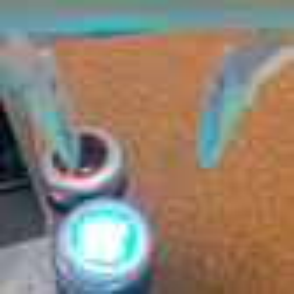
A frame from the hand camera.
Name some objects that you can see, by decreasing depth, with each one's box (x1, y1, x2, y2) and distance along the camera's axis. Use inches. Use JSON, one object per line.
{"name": "black keyboard", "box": [0, 105, 28, 189], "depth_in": 75.1}
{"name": "silver cylinder with red top", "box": [38, 126, 126, 206], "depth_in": 11.0}

